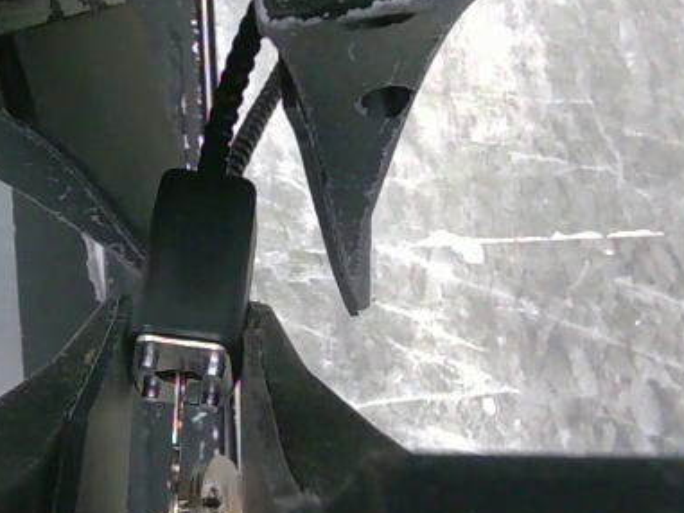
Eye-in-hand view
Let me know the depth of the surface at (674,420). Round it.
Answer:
41 centimeters.
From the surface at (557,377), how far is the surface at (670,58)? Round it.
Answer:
16 centimeters.
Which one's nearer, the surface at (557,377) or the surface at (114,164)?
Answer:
The surface at (114,164).
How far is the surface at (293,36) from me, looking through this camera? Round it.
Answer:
9 centimeters.
